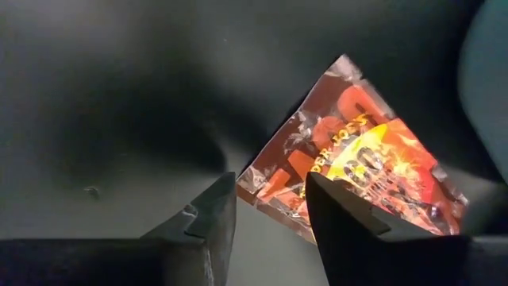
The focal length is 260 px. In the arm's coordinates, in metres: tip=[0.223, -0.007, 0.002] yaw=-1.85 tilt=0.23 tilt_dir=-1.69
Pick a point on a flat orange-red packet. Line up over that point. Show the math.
Flat orange-red packet: pixel (358, 179)
Where the gripper would land: (262, 165)
Offset right in the picture ≈ 0.052 m
Offset up in the picture ≈ -0.012 m
Picture right, in the arm's axes = (cos(yaw), sin(yaw)) = (cos(-1.85), sin(-1.85)) = (-0.276, -0.961)
Picture up, in the arm's axes = (-sin(yaw), cos(yaw)) = (0.961, -0.276)
Move = offset right * picture right + offset up * picture up = 0.052 * (-0.276, -0.961) + (-0.012) * (0.961, -0.276) = (-0.026, -0.047) m
Target = tip + move = (0.223, -0.007) + (-0.026, -0.047) = (0.197, -0.054) m
Length of the move = sqrt((-0.026)^2 + (-0.047)^2) = 0.054 m
Lined up before moving (within 0.02 m)? 0.054 >= 0.02, so no
